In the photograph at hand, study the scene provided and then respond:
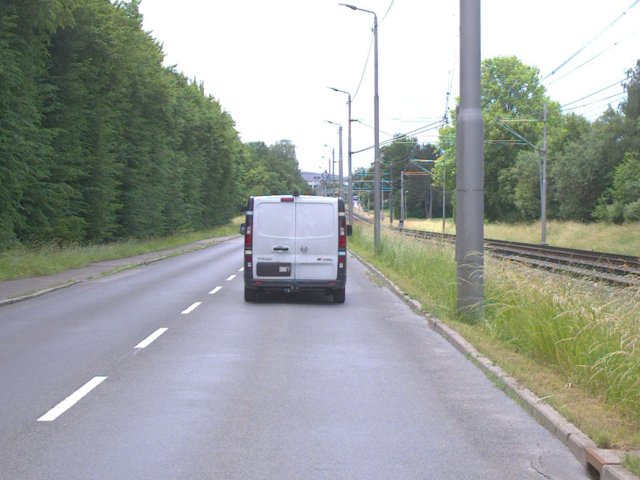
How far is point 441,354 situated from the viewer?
54.2 feet

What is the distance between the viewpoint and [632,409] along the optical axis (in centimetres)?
1059

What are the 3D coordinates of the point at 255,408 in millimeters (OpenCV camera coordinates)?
(-528, 1363, 11711)

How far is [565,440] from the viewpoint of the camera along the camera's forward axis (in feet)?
32.8

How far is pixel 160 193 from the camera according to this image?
3037 inches

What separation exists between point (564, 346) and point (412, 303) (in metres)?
13.1

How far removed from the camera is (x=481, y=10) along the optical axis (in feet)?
70.9

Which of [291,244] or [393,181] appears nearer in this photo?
[291,244]

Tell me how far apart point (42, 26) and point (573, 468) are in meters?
37.2

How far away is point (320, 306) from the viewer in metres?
25.7

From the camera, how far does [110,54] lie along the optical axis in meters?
56.3

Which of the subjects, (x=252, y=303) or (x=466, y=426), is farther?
(x=252, y=303)

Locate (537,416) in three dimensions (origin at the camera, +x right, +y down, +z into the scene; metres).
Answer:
(1.71, 1.37, 11.23)

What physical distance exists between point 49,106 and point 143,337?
94.8 feet

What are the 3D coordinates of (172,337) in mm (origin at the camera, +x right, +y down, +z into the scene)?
(-1891, 1248, 18432)

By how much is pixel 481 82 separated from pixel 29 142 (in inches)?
1013

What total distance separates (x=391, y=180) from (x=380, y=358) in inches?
1439

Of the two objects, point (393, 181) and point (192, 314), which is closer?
point (192, 314)

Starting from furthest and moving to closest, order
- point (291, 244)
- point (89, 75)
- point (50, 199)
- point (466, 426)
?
point (89, 75)
point (50, 199)
point (291, 244)
point (466, 426)

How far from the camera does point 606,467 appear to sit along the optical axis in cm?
872

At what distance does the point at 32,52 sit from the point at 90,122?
1401 centimetres

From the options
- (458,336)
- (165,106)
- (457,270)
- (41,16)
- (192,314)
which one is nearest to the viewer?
(458,336)

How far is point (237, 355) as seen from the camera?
1614 centimetres
